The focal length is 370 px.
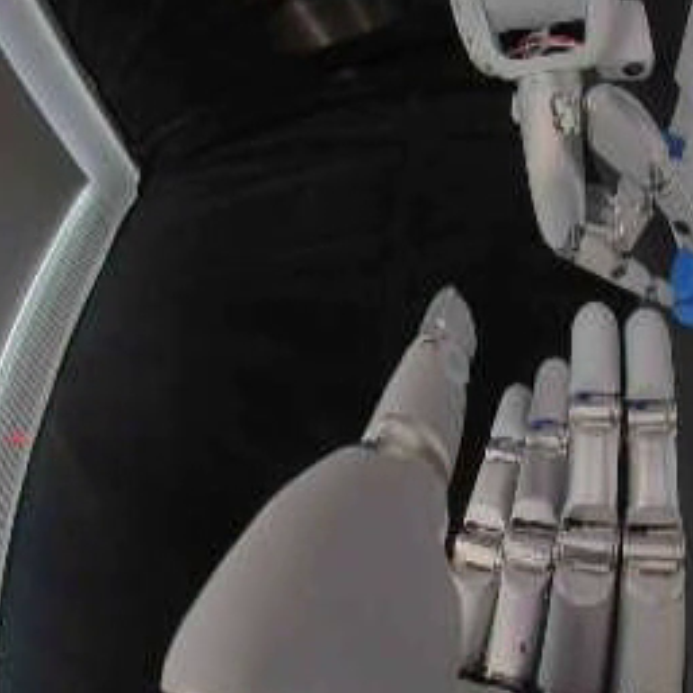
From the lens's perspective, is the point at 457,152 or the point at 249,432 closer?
the point at 249,432

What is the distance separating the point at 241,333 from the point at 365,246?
32.4cm

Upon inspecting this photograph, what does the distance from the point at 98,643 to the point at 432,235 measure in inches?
41.90

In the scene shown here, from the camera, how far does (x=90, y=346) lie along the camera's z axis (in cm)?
112.9

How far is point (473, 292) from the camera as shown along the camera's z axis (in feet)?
2.327

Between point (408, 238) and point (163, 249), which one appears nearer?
point (408, 238)

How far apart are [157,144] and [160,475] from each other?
47.85 inches

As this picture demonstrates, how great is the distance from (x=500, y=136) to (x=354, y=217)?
0.451 m

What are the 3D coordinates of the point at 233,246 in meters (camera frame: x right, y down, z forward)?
(-0.318, -0.232, 1.027)

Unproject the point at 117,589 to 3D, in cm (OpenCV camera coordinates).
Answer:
(-54.0, 39.4, 67.0)

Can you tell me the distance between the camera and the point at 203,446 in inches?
29.62

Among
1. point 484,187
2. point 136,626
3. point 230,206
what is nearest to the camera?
point 136,626

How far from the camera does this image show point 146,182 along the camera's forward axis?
5.037 ft

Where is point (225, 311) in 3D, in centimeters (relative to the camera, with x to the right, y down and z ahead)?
(-30.3, -7.8, 91.5)

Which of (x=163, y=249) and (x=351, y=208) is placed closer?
(x=351, y=208)

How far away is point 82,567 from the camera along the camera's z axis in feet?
2.401

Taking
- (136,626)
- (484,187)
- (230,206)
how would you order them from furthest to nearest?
(230,206), (484,187), (136,626)

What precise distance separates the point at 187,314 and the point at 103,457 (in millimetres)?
377

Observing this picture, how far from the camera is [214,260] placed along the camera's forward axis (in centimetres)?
103.2

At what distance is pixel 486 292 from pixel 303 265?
0.426 m

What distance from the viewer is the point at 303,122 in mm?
1230

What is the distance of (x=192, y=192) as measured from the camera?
128.1cm

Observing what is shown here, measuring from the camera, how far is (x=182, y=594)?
615mm
